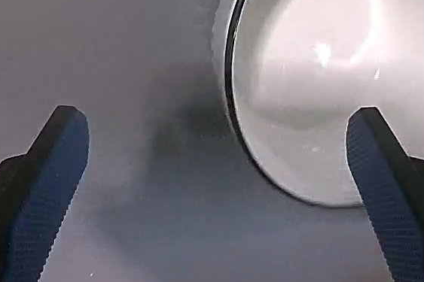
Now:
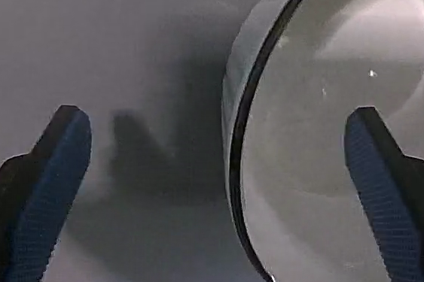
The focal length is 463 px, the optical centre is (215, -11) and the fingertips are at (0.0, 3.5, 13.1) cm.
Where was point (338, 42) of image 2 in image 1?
[293, 13]
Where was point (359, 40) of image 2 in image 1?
[311, 11]
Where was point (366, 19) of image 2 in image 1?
out of view
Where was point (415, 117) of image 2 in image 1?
[357, 76]
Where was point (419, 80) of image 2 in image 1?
[361, 46]
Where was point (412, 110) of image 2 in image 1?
[354, 69]
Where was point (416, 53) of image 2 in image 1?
[360, 19]
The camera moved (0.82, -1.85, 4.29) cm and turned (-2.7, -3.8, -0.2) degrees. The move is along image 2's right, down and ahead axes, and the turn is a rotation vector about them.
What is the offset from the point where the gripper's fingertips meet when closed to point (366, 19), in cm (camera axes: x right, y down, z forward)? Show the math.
In image 1: out of view, so can't triangulate
Depth ≈ 14.9 cm
Right of the camera ≈ 5.1 cm
Down from the camera ≈ 1.0 cm
From the fingertips = (right, down, depth) − fingertips = (5.1, 1.0, 14.9) − (0.0, 3.5, 13.1) = (5.1, -2.5, 1.8) cm
Between the fingers? no
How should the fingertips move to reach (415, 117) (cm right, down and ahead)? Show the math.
In image 1: (357, 76)
Lens distortion: too large to triangulate
Depth ≈ 15.5 cm
Right of the camera ≈ 7.4 cm
Down from the camera ≈ 4.7 cm
From the fingertips = (right, down, depth) − fingertips = (7.4, 4.7, 15.5) − (0.0, 3.5, 13.1) = (7.4, 1.2, 2.4) cm
Between the fingers? no
